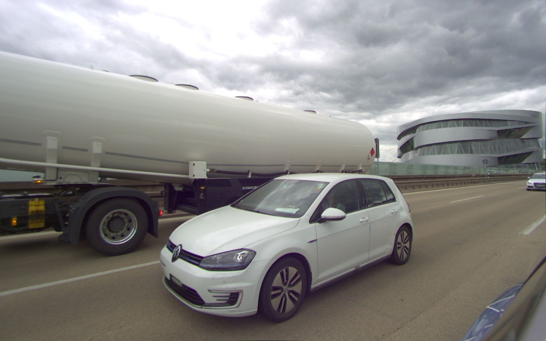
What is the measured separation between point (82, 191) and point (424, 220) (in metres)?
8.87

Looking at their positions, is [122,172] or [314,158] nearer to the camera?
[122,172]

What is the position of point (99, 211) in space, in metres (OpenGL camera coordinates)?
(-2.85, -0.72, -4.74)

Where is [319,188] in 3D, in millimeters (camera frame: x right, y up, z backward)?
(848, -347, -4750)

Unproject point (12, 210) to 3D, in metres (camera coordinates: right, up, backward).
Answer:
(-4.21, -0.68, -4.64)

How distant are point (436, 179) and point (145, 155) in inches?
986

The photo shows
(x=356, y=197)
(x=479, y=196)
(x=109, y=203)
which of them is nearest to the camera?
(x=356, y=197)

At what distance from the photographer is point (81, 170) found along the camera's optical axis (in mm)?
5261

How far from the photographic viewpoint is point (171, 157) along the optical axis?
5.88 metres

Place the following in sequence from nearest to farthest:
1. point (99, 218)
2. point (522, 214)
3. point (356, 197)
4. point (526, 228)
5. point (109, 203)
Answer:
point (356, 197) → point (109, 203) → point (99, 218) → point (526, 228) → point (522, 214)

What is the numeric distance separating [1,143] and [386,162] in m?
21.0

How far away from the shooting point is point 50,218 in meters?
4.90

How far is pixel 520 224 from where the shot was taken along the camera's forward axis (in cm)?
773

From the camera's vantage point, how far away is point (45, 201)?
15.8 feet

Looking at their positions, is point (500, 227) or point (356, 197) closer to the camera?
point (356, 197)

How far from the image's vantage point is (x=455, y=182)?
28.3 metres

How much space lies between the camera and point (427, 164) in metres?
26.1

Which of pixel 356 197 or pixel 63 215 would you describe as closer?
pixel 356 197

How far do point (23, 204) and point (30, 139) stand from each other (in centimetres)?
109

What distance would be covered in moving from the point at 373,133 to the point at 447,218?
3.72 metres

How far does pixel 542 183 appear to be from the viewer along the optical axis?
22.2 meters

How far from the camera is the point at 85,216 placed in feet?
17.5

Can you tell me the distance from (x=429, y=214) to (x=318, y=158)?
4448mm
